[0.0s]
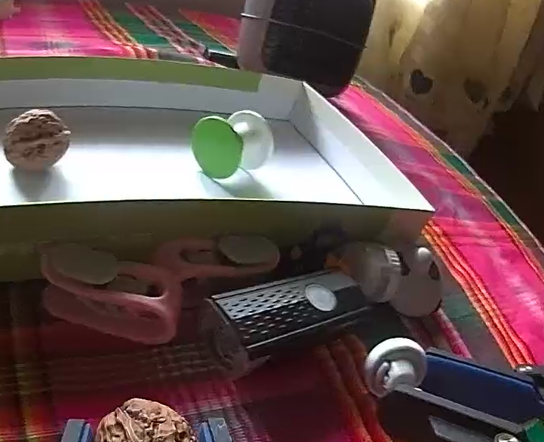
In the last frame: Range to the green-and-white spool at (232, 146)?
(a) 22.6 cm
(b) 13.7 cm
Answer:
a
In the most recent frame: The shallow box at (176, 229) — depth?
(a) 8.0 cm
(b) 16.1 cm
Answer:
b
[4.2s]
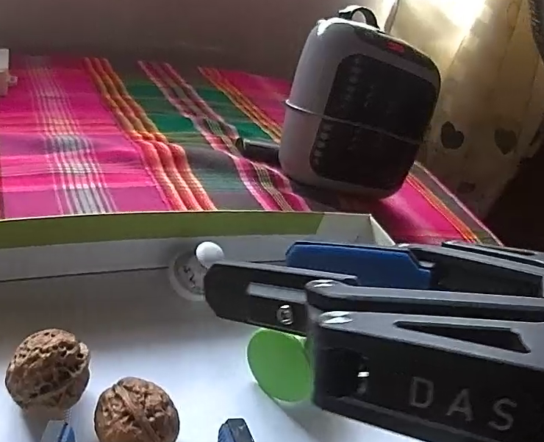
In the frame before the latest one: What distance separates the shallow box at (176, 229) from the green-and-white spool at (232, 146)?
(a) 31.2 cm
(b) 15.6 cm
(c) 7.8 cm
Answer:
c
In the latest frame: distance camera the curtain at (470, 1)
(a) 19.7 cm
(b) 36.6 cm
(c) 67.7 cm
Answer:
c
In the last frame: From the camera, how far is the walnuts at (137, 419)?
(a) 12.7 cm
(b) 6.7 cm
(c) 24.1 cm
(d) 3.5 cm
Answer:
a
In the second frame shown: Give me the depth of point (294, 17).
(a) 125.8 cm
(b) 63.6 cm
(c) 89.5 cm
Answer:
b
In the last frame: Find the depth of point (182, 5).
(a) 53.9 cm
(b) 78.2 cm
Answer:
a
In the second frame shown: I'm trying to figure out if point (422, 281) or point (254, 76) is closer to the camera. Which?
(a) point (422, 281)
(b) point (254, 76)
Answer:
a
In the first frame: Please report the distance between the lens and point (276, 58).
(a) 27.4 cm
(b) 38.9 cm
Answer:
b
